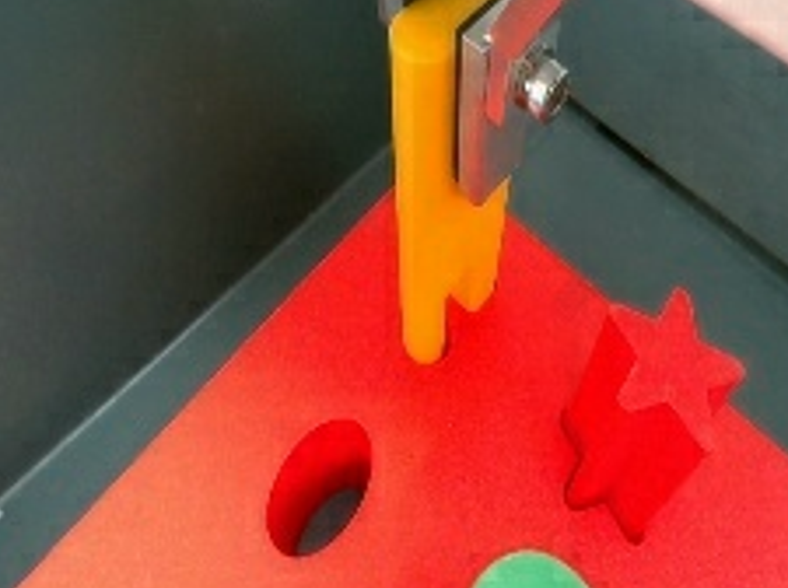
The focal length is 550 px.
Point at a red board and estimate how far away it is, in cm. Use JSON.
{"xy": [176, 572], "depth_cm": 15.6}
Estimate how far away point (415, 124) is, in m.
0.133
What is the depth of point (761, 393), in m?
0.248
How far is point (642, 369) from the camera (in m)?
0.144
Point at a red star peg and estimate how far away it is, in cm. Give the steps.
Position in the image: (639, 421)
Opposite edges: (581, 383), (713, 440)
Size in pixels = sqrt((713 - 581)^2 + (440 - 383)^2) = 144 px
Real size ≈ 3.8 cm
Distance from the camera = focal length * real size / size in pixels = 550 * 3.8 / 144 = 14.5 cm
